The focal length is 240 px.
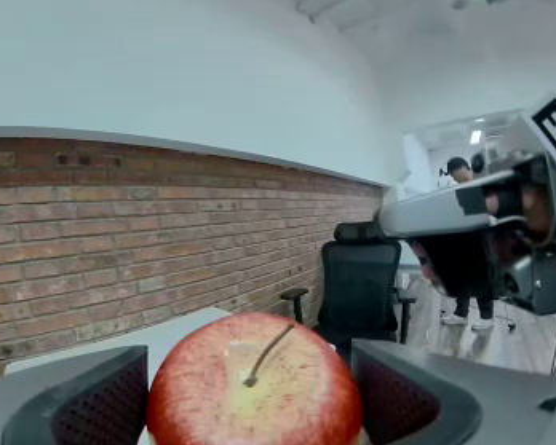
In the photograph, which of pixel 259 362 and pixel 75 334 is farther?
pixel 75 334

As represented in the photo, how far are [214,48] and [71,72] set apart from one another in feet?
2.06

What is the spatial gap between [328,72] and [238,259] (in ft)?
5.52

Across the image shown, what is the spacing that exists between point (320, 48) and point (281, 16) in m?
0.50

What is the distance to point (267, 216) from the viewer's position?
130.5 centimetres

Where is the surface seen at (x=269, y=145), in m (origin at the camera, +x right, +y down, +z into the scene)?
(-0.040, -0.376, 1.158)

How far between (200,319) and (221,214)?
1.531 ft

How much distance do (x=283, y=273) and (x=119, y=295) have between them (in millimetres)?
885

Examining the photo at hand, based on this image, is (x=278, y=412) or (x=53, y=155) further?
(x=53, y=155)

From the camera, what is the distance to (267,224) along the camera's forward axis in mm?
1300

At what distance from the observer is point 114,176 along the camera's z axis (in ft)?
2.33

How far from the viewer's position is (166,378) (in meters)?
0.07

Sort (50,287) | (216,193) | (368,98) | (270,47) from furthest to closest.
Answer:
1. (368,98)
2. (270,47)
3. (216,193)
4. (50,287)

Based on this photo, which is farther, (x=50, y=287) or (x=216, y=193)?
(x=216, y=193)

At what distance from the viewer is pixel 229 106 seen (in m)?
0.97

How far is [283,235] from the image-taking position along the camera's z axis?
1395mm

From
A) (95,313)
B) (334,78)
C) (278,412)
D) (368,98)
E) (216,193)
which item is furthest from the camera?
(368,98)

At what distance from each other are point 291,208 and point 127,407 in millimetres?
1432

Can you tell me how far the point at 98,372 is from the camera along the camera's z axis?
5.5 centimetres

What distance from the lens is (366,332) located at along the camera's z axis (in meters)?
1.27

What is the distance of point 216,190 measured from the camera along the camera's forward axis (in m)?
1.05

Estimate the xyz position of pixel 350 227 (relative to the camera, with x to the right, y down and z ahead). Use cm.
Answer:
(49.9, 3.0, 163.7)

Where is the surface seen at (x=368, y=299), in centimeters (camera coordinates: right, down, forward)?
(54.6, 45.3, 137.0)
